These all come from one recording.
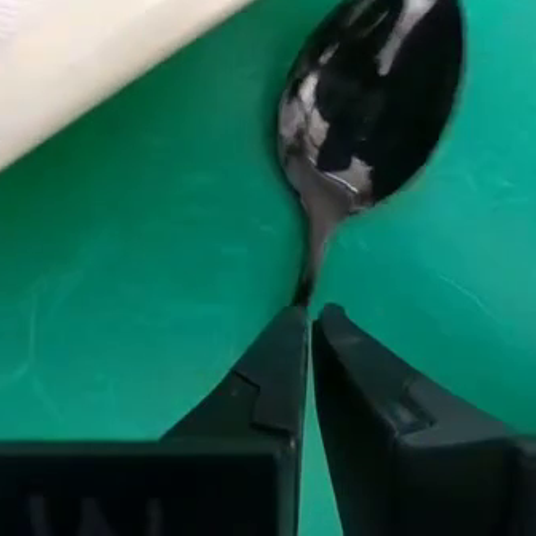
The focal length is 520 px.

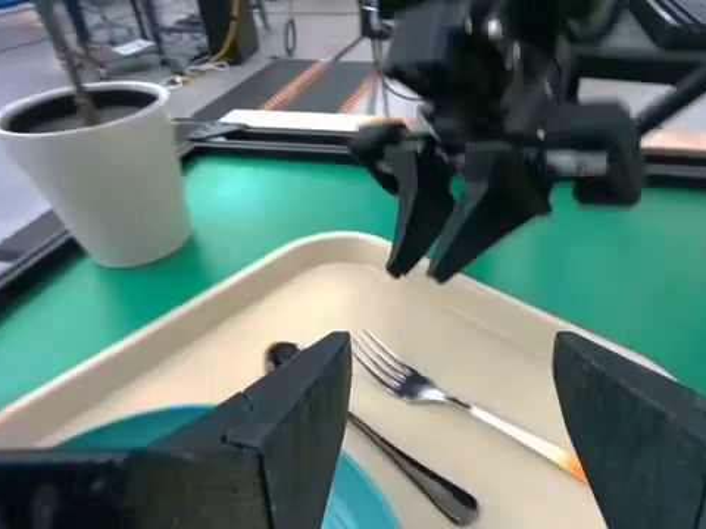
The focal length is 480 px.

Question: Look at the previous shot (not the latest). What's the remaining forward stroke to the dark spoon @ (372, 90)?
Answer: 0.010 meters

